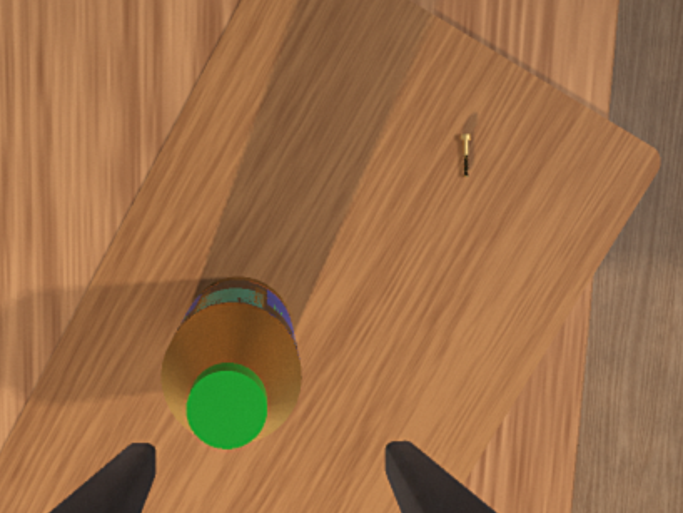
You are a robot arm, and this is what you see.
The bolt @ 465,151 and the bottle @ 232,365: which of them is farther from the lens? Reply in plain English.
Comparing how far the bolt @ 465,151 and the bottle @ 232,365 are from the camera, the farther is the bolt.
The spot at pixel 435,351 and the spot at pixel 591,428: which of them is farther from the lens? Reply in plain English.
Comparing how far the spot at pixel 435,351 and the spot at pixel 591,428 are from the camera, the farther is the spot at pixel 591,428.
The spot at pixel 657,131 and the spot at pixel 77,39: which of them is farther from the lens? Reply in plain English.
Comparing how far the spot at pixel 657,131 and the spot at pixel 77,39 are from the camera, the farther is the spot at pixel 657,131.
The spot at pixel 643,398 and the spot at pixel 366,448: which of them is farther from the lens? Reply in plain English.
Comparing how far the spot at pixel 643,398 and the spot at pixel 366,448 are from the camera, the farther is the spot at pixel 643,398.
